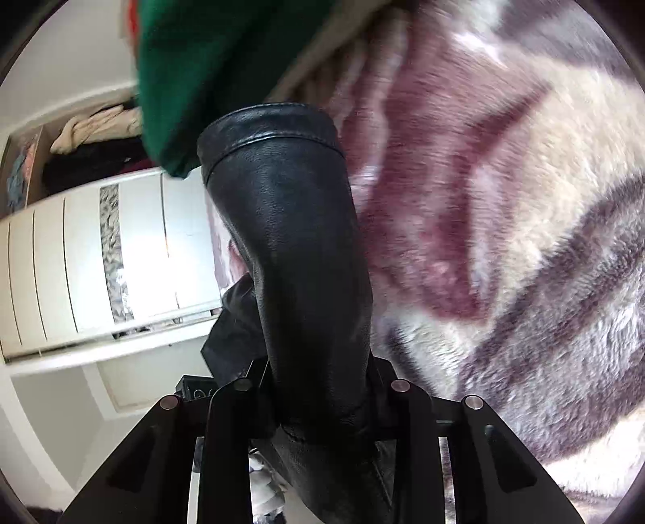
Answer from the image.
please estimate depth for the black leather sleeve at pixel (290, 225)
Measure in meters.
0.069
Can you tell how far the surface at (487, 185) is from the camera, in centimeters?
7.7
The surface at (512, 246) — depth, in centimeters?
7.4
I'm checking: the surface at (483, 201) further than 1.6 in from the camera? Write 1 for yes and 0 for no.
1
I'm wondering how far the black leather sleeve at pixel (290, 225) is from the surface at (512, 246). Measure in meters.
0.080
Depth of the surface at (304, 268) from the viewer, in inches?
2.8
